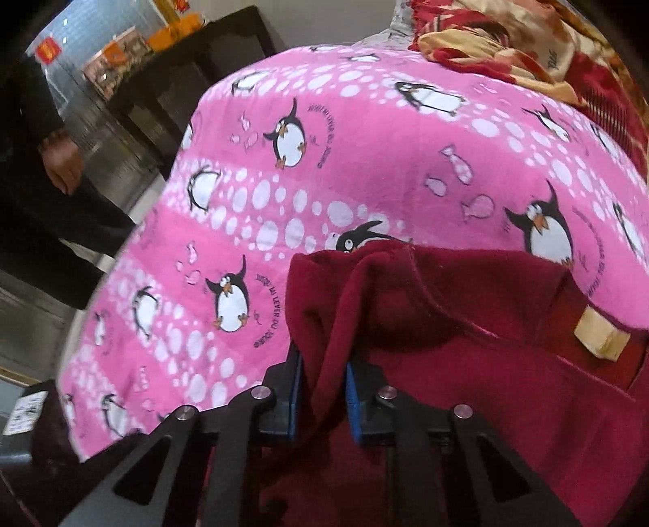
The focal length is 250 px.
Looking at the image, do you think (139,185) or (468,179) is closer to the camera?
(468,179)

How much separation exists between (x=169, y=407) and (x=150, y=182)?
207.3 centimetres

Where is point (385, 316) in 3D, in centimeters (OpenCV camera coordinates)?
(3.0, 1.7, 11.1)

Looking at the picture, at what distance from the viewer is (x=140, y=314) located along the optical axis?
0.700ft

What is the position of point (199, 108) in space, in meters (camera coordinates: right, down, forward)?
(-0.152, -0.217, 0.233)

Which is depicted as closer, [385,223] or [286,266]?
[385,223]

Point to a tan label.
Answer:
[601, 336]

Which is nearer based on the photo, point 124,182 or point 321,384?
point 321,384

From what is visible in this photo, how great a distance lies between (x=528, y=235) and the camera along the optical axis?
10.1 cm

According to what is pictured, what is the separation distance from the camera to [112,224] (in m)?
0.496

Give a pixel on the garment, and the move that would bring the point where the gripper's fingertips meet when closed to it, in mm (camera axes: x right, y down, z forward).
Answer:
(466, 365), offset (70, 5, -28)

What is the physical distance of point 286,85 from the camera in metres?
0.171

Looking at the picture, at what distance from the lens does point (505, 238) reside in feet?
0.359

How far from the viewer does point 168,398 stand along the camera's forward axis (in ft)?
0.582

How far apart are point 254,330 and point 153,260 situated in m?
0.155

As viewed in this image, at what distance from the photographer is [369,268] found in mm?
112

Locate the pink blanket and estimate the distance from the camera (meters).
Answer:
[365,142], 0.139 meters

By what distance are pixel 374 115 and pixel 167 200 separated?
252 millimetres

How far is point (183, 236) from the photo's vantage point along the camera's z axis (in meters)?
0.223

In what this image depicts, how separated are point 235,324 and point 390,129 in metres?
0.175
